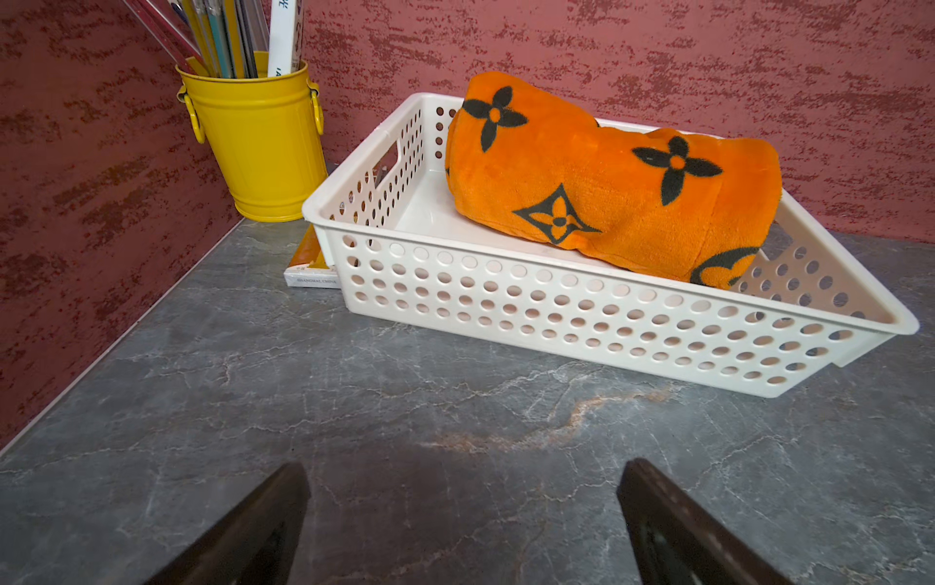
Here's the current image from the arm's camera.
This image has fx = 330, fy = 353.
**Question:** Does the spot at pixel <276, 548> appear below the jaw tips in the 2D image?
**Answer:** yes

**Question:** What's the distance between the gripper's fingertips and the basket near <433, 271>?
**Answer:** roughly 127 millimetres

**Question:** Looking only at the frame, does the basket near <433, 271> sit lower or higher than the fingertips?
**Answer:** higher

